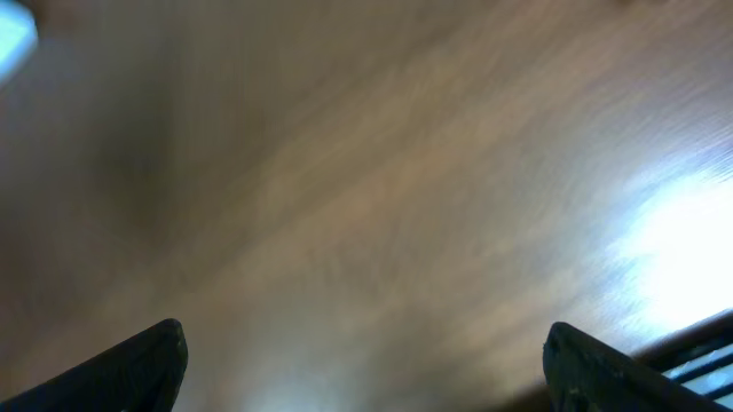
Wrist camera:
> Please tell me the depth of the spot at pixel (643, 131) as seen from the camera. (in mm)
~298 millimetres
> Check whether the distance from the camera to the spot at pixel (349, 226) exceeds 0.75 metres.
no
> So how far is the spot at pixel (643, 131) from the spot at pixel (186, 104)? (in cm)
~42.8 centimetres
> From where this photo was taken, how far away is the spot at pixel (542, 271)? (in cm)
~32.0 centimetres
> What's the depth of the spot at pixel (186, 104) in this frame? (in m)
~0.393 metres
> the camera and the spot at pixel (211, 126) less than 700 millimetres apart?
yes
